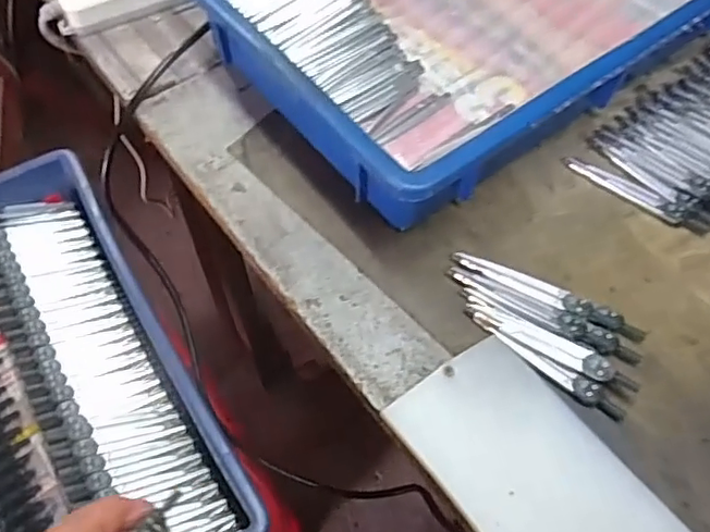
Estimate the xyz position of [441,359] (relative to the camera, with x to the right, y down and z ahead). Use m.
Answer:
(0.055, 0.062, 0.414)

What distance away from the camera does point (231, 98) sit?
0.527 metres

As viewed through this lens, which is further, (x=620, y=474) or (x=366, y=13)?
(x=366, y=13)

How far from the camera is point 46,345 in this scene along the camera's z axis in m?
0.538

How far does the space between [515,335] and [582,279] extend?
7.6cm

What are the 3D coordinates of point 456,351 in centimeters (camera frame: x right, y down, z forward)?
(6.5, 5.7, 41.4)

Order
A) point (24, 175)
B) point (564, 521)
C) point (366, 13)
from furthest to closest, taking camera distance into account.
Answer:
point (24, 175)
point (366, 13)
point (564, 521)

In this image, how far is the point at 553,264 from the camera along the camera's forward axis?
45.9cm

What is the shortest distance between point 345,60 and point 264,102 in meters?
0.076

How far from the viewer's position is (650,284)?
44.6cm

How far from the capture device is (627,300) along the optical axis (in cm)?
44.0

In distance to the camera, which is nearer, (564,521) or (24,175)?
(564,521)

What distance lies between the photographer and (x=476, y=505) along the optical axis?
0.361 metres

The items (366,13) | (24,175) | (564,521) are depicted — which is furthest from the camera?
(24,175)

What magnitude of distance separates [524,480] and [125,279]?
369 millimetres

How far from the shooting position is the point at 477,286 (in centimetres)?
43.6

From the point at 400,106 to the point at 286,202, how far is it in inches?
4.94

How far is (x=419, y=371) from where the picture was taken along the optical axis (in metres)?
0.409

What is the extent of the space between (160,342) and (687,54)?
508 mm

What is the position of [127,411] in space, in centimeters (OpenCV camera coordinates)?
(-19.8, 12.7, 53.1)

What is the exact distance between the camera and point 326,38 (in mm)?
491

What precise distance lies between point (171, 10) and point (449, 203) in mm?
320
